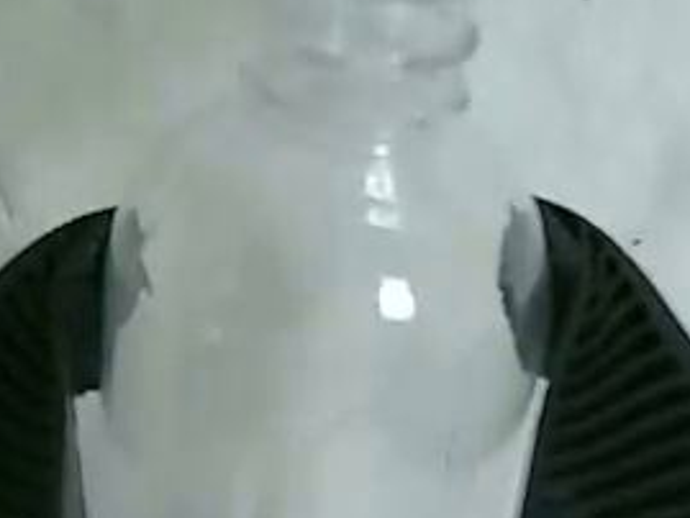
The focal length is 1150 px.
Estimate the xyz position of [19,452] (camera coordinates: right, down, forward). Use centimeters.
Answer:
(-2.7, 1.6, 9.9)

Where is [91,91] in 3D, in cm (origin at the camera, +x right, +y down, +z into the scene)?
(-3.3, -2.2, 15.1)

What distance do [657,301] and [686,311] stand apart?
0.168 feet

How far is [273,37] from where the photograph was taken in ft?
0.475

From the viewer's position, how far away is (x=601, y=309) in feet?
0.386

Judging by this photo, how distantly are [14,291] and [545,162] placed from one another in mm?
74

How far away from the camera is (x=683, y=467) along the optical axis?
9.6 cm

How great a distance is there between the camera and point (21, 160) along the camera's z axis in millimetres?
153

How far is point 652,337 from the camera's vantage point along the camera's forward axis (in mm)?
112

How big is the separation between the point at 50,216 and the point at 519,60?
0.218 feet

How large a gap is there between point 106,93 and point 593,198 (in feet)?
0.222

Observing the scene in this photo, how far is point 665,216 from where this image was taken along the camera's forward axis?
0.528 ft

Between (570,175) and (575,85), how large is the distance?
0.013 meters

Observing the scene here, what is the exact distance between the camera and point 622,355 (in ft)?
0.363

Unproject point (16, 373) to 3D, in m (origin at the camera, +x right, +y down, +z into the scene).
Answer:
(-0.030, 0.010, 0.108)

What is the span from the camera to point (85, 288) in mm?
122

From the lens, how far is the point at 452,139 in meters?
0.148
